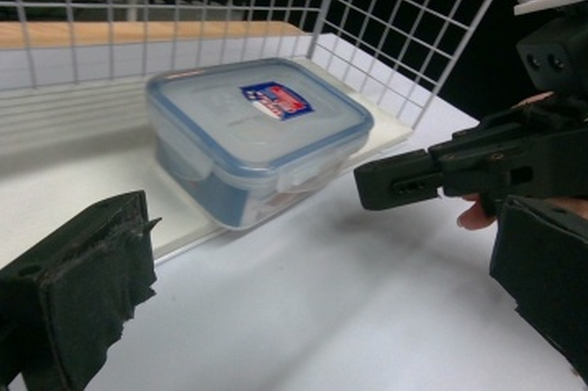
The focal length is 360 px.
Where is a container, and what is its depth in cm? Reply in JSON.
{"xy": [257, 134], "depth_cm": 18.3}
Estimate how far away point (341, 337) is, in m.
0.184
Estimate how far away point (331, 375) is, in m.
0.168
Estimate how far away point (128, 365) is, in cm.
14.6
